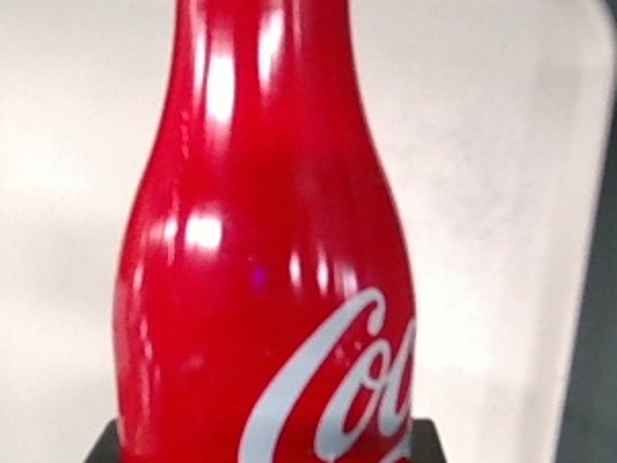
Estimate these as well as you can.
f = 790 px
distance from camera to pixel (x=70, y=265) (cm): 31
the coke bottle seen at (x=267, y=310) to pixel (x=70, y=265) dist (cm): 22
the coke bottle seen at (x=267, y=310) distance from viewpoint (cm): 11
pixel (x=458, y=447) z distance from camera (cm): 27
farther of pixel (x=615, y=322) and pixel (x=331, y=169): pixel (x=615, y=322)
